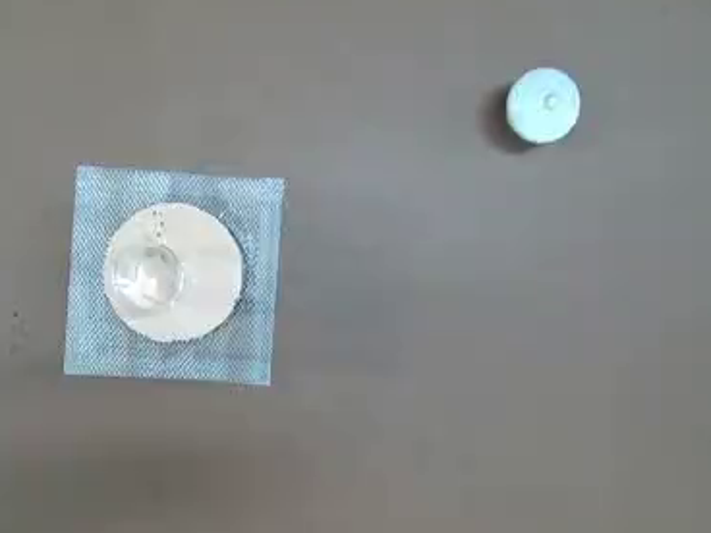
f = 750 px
Q1. Could you tell me whether the small white cap located at <543, 99> would fit into a gap 11 cm wide? (yes/no)
A1. yes

Q2. How about the round beige disc located at <174, 259>, does it exceed 7 cm across? (yes/no)
A2. yes

Q3. How far is the round beige disc located at <174, 259> from me, looking through this camera (centimetres)?
A3. about 44.6 cm

